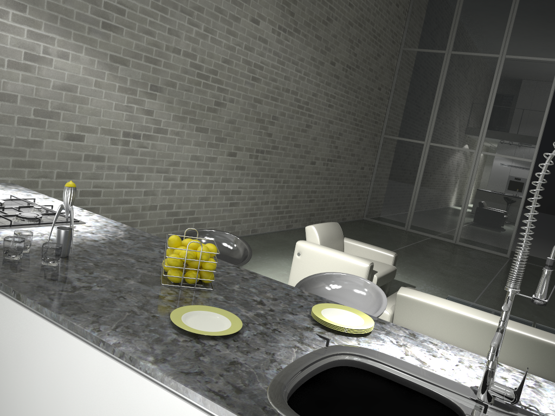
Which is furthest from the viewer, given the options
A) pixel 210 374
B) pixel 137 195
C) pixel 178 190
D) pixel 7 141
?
pixel 178 190

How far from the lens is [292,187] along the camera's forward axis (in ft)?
26.7

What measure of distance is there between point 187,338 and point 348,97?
27.5 ft

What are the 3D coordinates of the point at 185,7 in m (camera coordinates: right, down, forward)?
(-0.99, -2.16, 5.17)

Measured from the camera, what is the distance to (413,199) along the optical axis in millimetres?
10809

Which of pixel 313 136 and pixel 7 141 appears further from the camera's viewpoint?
pixel 313 136

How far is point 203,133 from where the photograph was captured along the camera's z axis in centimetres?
590

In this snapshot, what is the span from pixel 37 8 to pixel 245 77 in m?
2.91

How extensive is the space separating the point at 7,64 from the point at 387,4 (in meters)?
7.91

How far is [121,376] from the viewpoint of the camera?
1200 millimetres

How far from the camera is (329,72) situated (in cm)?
828

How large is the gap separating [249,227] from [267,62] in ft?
7.91

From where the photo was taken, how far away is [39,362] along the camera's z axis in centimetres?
138

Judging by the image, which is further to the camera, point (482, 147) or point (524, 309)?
point (482, 147)

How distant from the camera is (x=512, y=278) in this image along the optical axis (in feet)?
4.08

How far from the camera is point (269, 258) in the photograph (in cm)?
621

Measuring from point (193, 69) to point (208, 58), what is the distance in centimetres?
30

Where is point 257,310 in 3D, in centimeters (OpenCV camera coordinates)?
(-7, 35, 164)

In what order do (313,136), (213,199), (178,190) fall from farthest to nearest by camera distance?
1. (313,136)
2. (213,199)
3. (178,190)

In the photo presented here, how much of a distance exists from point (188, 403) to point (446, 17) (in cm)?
1099

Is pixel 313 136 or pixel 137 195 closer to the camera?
pixel 137 195

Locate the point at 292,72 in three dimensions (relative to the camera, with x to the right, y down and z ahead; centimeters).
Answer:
(23, -206, 728)

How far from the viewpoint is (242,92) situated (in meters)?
6.36
